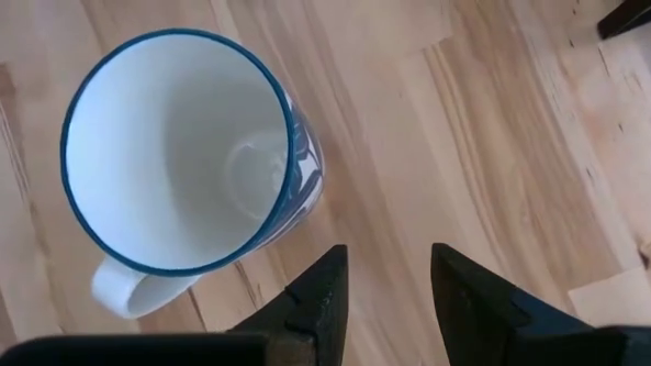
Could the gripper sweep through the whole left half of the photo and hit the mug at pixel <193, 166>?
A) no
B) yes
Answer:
B
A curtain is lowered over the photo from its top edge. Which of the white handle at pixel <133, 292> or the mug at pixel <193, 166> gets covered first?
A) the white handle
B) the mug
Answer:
B
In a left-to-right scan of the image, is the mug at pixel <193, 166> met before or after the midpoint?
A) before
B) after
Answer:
A
